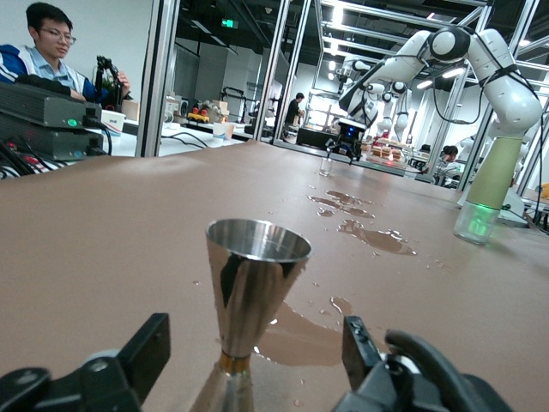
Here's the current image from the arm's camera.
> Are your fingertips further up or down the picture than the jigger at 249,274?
Down
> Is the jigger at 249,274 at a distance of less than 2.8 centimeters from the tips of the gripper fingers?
No
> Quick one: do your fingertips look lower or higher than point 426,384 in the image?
Higher
